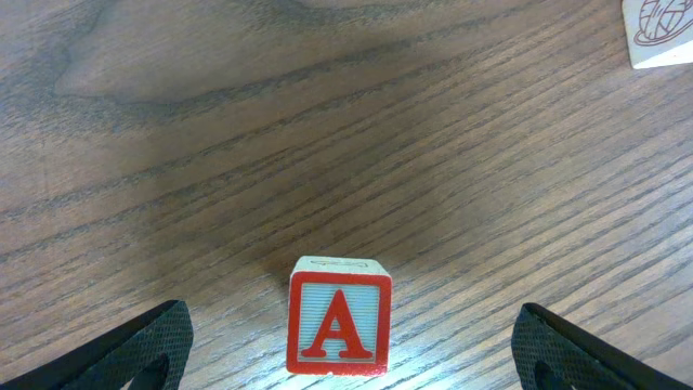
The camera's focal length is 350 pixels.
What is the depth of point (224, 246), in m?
0.128
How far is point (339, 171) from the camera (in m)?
0.132
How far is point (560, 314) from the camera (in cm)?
13.6
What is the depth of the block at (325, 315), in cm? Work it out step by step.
Actual span ≈ 2.8 cm
Edge pixels: (289, 314), (388, 319)
Span in the image = √((388 − 289)² + (319 − 314)²) = 99 px
Depth = focal length × actual span / span in the image = 350 × 2.8 / 99 = 9.9 cm
